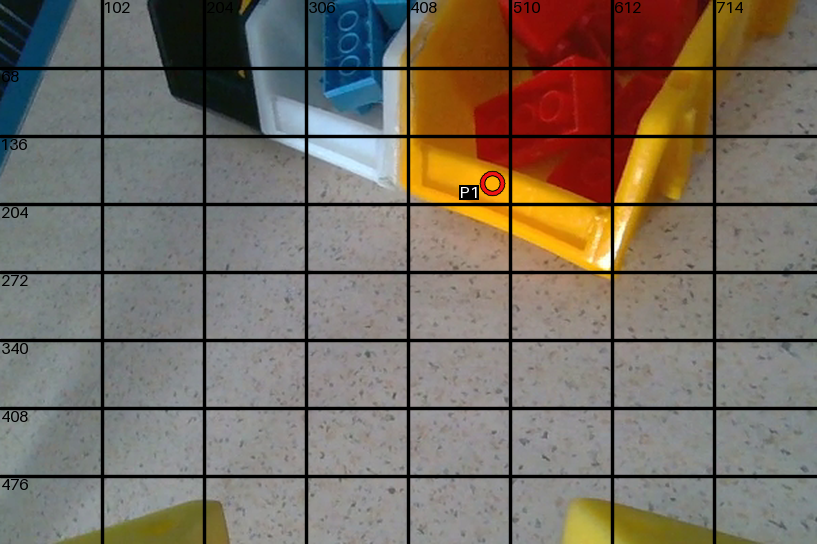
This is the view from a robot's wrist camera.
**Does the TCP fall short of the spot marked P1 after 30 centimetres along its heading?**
Nope.

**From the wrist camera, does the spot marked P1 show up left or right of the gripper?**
Right.

